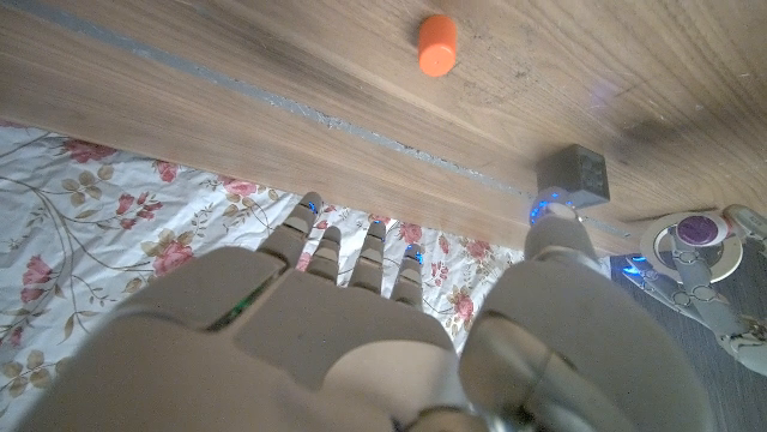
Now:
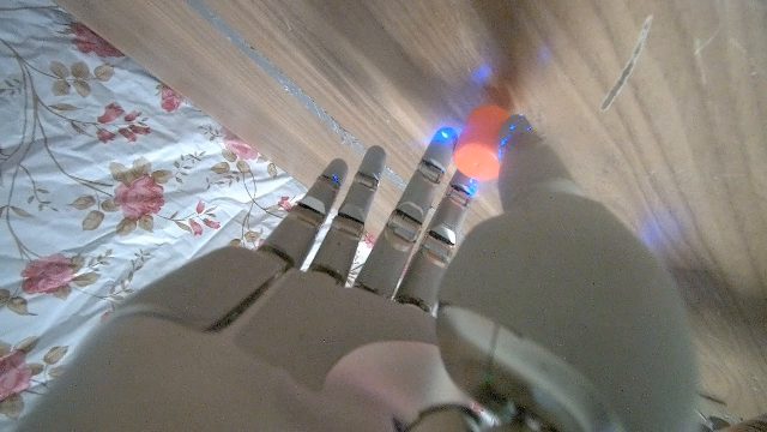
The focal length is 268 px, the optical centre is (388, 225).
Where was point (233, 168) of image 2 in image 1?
[240, 207]
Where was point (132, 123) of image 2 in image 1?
[144, 203]
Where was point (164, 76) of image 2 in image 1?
[157, 150]
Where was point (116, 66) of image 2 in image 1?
[113, 163]
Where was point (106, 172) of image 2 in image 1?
[140, 253]
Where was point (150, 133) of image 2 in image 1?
[163, 206]
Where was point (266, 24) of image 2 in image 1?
[245, 53]
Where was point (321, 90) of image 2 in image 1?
[301, 88]
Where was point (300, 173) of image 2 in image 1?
[298, 184]
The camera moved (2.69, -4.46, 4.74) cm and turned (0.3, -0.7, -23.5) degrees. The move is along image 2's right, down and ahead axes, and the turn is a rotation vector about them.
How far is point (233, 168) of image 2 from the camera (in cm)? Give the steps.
Same point in image 1: (240, 207)
Lens distortion: small
Without the rotation = (240, 207) rotated by (-0.3, 0.7, 23.5) degrees = (263, 152)
Disparity in x = 263 - 233 = 30 px
Pixels from centre = 263 - 388 = -125 px
Depth = (focal length · move right - pixels from centre · move ahead) / disparity = (268 · 2.69 - (-125) · 4.74) / 30 = (720.92 - (-592.5)) / 30 = 1313.42 / 30 = 43.8 cm
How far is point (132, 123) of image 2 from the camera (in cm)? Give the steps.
Same point in image 1: (144, 203)
Lens distortion: small
Without the rotation = (144, 203) rotated by (-0.3, 0.7, 23.5) degrees = (178, 111)
Disparity in x = 178 - 132 = 46 px
Pixels from centre = 178 - 388 = -210 px
Depth = (focal length · move right - pixels from centre · move ahead) / disparity = (268 · 2.69 - (-210) · 4.74) / 46 = (720.92 - (-995.4)) / 46 = 1716.32 / 46 = 37.3 cm
